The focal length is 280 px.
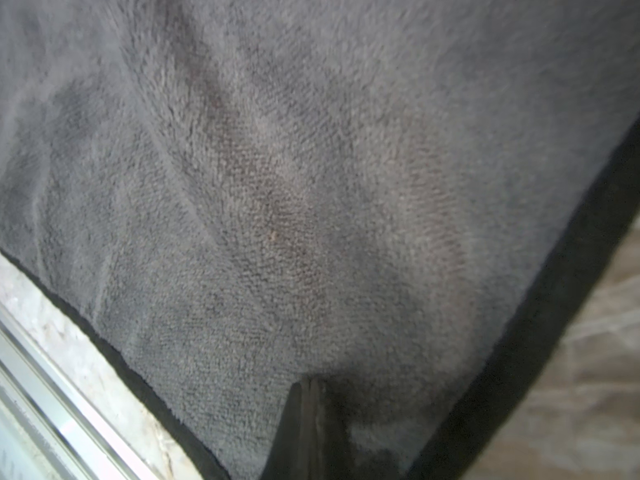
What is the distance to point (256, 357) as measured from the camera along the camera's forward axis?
104 mm

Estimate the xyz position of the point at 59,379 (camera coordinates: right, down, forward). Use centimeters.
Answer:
(-15.6, 7.8, 16.1)

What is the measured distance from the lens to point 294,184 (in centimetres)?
8.7

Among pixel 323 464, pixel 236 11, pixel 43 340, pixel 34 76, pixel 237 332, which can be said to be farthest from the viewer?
pixel 43 340

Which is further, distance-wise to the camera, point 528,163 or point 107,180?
point 107,180

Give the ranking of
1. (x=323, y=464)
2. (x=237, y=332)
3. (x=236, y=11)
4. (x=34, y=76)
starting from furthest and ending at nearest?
(x=34, y=76) → (x=237, y=332) → (x=236, y=11) → (x=323, y=464)

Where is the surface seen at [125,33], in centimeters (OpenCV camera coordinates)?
(-6.9, -6.8, 9.6)

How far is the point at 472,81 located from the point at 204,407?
0.468 feet

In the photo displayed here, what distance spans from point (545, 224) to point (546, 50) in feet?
0.12

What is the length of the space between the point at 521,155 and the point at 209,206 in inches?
3.66

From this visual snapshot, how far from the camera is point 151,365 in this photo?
126mm

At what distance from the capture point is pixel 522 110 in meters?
0.07

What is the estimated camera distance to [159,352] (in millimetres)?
122

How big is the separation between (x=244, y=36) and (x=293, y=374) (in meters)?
0.11

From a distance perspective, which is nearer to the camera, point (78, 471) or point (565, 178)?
point (565, 178)

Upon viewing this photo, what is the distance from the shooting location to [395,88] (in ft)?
0.25

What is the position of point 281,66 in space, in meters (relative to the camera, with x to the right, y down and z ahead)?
(-0.012, -0.049, 0.083)

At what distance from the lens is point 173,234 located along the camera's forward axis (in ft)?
0.35

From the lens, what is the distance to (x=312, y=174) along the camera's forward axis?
3.33 inches

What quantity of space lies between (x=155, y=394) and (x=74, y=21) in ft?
0.50

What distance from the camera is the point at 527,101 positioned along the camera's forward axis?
0.223 ft

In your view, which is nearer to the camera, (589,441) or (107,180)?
(589,441)

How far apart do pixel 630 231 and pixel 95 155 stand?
0.18m
